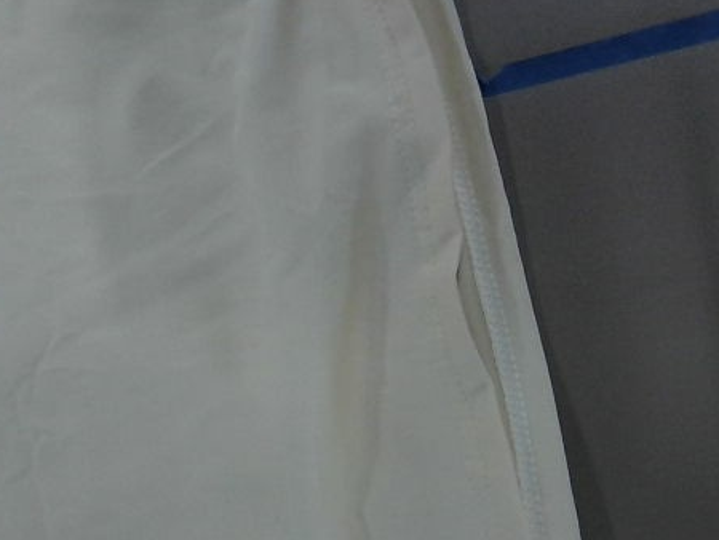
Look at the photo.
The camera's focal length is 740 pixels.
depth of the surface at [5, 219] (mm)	323
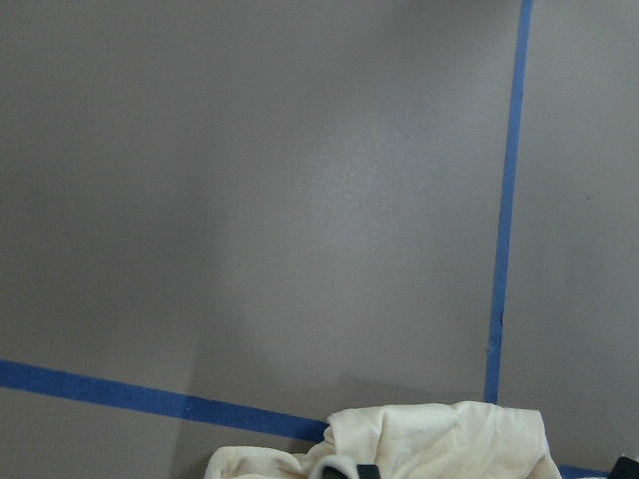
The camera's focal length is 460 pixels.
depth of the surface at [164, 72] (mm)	229
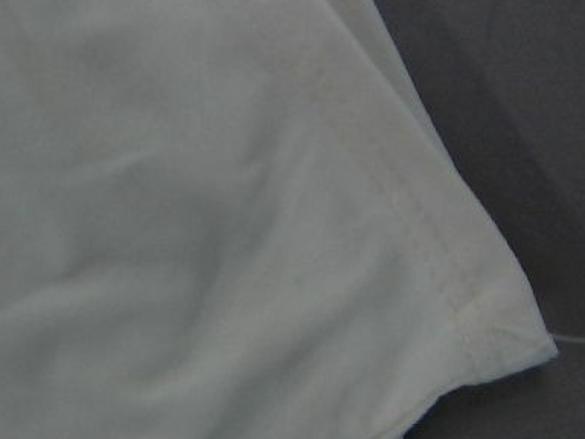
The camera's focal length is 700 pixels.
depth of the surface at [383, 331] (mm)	176
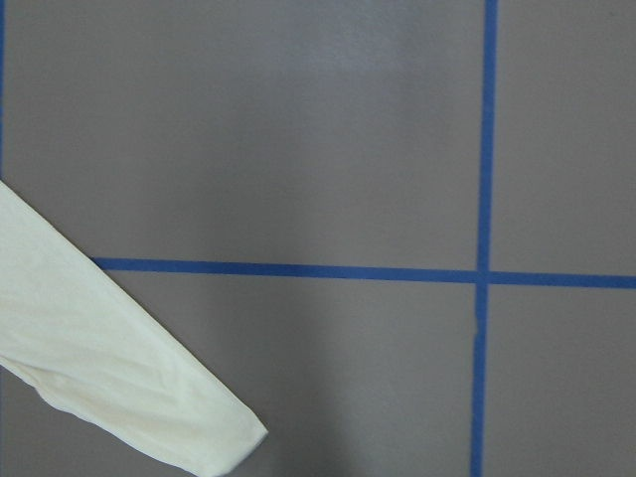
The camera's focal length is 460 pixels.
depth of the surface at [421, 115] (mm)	357
